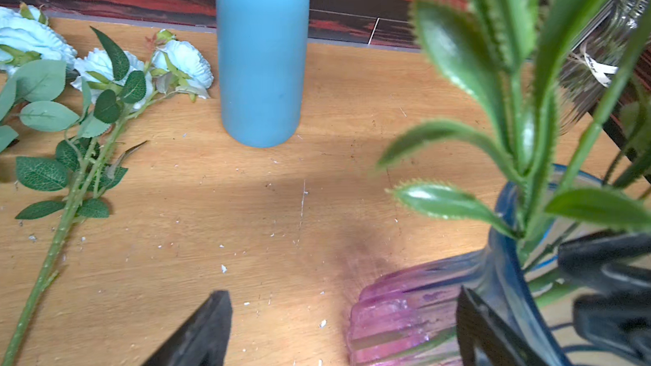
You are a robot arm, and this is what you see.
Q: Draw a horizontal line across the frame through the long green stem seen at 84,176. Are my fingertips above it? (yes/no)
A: No.
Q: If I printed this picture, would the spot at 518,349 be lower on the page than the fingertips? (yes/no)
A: Yes.
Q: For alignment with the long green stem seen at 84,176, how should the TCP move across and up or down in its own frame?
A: 24.7 cm left, 6.2 cm down.
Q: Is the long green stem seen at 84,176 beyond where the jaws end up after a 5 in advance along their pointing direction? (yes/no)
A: Yes.
